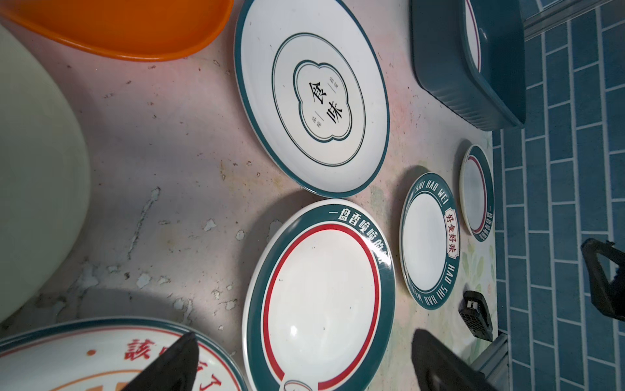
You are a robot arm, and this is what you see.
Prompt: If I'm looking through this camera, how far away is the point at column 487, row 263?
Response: Approximately 20.3 inches.

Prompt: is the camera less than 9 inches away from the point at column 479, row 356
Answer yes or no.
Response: No

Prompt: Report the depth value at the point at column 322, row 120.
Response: Around 8.4 inches.

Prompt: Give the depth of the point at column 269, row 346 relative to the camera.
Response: 6.7 inches or so.

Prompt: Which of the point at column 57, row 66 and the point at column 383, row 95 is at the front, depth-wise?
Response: It looks like the point at column 57, row 66 is nearer.

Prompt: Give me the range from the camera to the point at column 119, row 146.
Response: The camera is 5.0 inches from the point at column 119, row 146.

